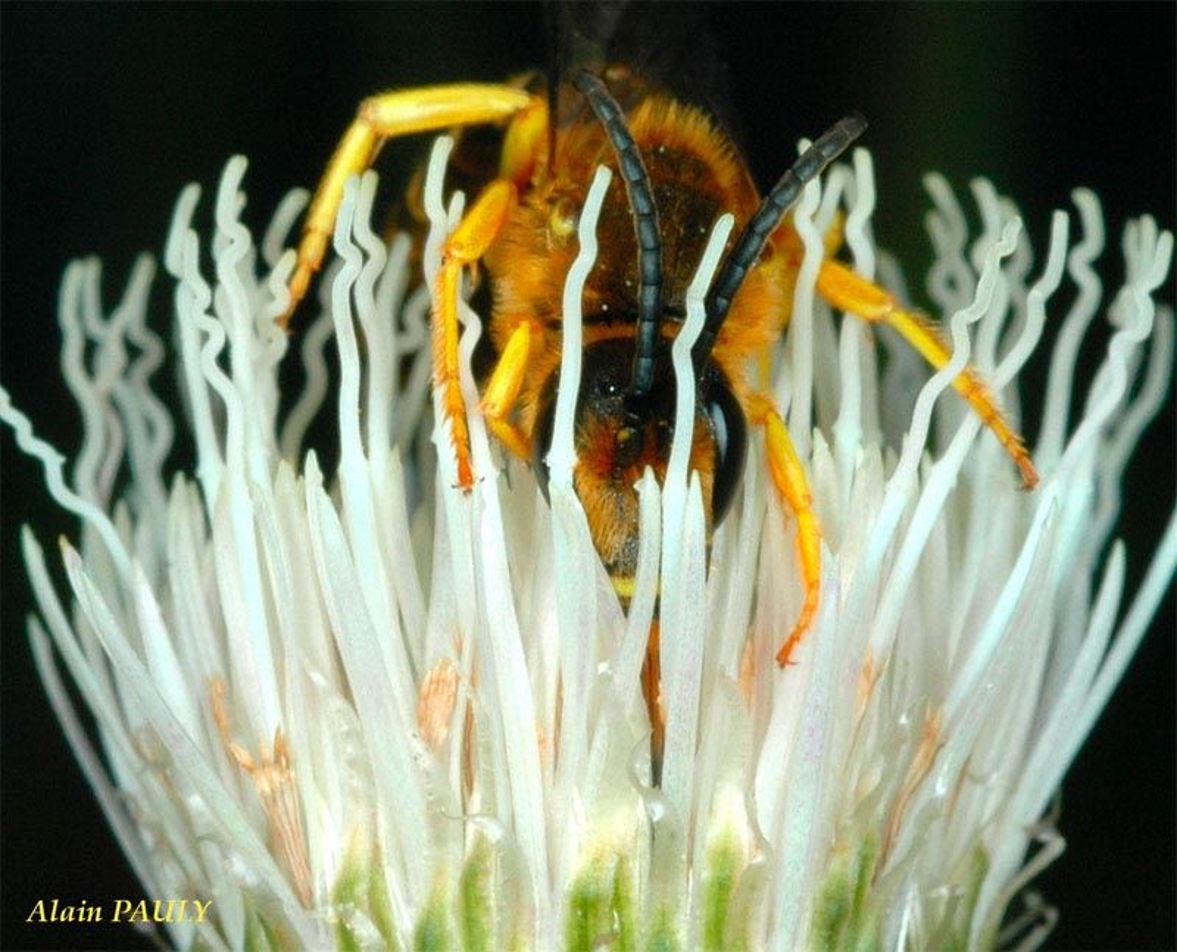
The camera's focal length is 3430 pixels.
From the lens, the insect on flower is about 51 mm away.
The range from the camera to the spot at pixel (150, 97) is 64 mm.
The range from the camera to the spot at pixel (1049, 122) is 65 mm.
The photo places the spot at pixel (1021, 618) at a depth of 53 mm.
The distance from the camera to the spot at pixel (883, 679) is 52 mm.
